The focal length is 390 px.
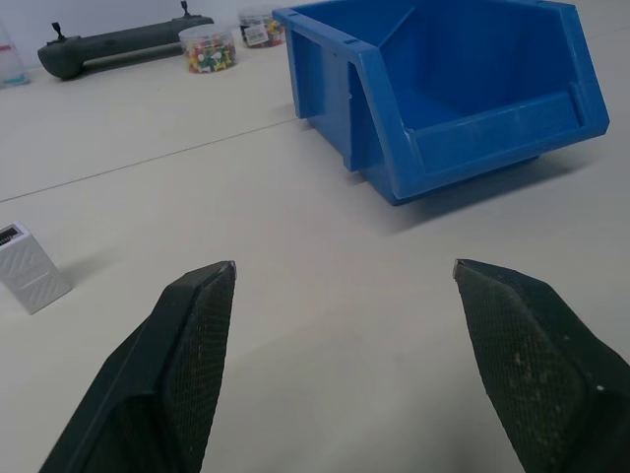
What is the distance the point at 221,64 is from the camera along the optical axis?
17.21 inches

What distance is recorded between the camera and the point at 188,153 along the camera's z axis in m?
0.28

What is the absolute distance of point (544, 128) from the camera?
181 mm

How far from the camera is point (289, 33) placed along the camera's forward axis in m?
0.25

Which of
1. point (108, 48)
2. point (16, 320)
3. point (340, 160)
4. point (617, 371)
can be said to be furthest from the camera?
point (108, 48)

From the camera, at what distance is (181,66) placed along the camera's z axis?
47.3 cm

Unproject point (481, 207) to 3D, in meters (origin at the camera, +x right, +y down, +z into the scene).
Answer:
(0.086, -0.016, 0.201)

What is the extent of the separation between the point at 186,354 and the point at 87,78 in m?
0.54

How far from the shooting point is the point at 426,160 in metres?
0.17

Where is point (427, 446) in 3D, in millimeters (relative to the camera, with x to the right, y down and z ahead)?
(30, 56, 103)

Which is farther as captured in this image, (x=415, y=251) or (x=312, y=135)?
(x=312, y=135)

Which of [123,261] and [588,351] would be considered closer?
[588,351]

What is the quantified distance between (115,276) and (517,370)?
17.8cm

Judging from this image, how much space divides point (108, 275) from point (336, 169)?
0.463ft

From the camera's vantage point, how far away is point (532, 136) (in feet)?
0.59

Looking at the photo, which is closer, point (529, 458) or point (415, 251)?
point (529, 458)

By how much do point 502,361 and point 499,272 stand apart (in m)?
0.02

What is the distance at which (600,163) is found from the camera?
0.717ft

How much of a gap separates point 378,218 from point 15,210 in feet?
0.75

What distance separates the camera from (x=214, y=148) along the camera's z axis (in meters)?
0.29

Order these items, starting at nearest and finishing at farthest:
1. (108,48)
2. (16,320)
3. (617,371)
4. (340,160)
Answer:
1. (617,371)
2. (16,320)
3. (340,160)
4. (108,48)

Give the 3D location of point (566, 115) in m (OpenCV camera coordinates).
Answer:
(0.121, -0.059, 0.184)

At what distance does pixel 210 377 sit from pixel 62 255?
0.17 meters
